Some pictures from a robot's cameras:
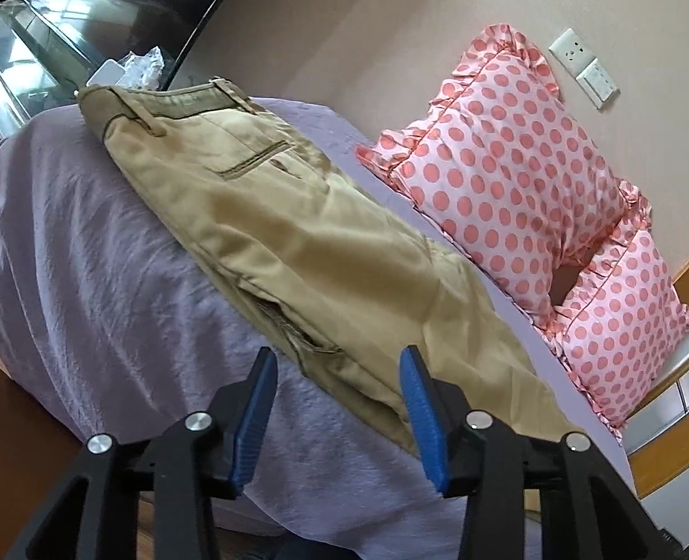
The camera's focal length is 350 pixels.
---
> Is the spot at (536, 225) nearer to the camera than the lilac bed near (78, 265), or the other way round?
The lilac bed near (78, 265)
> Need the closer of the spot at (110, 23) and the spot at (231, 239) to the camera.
The spot at (231, 239)
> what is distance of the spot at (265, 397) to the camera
Approximately 9.5 cm
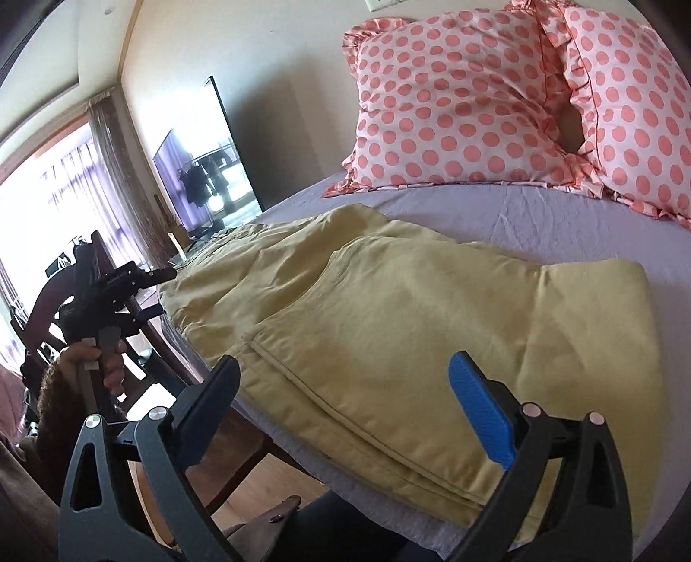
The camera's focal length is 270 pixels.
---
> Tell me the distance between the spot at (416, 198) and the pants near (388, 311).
Approximately 26.0 cm
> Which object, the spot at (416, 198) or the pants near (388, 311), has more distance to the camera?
The spot at (416, 198)
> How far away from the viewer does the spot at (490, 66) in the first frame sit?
Approximately 52.5 cm
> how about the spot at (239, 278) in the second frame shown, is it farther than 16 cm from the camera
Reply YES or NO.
YES
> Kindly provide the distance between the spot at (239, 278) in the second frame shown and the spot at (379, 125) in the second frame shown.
Approximately 38.2 cm
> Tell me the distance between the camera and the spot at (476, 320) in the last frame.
Approximately 18.2 cm
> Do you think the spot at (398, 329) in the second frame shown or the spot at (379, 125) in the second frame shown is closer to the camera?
The spot at (398, 329) in the second frame shown
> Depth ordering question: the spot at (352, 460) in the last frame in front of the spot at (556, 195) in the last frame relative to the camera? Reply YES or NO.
YES
